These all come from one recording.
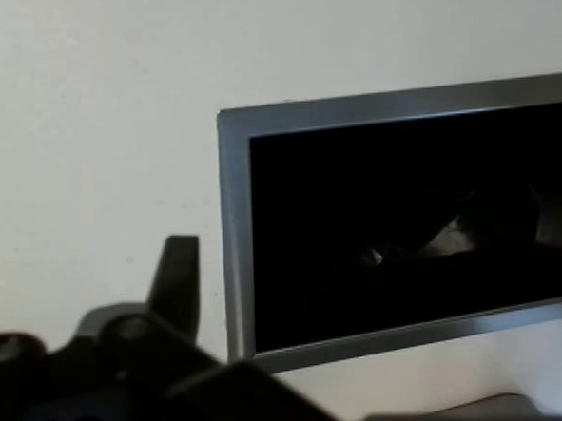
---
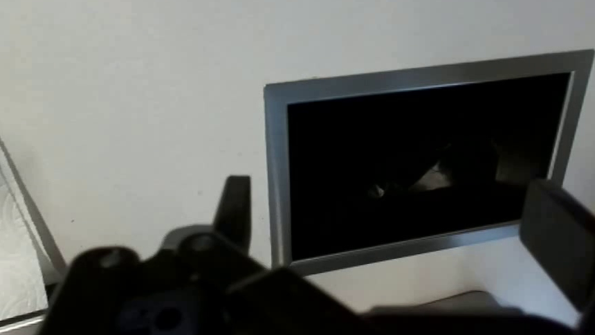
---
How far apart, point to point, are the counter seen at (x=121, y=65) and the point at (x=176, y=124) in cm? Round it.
6 centimeters
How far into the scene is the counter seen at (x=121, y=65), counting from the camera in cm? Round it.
34 centimeters
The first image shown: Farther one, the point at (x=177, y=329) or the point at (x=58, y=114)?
the point at (x=58, y=114)
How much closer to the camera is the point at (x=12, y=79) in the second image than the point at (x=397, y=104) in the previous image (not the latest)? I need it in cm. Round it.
7 centimeters
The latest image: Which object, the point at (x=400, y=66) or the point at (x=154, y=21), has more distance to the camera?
the point at (x=400, y=66)
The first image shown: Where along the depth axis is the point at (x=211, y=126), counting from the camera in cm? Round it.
38 centimeters
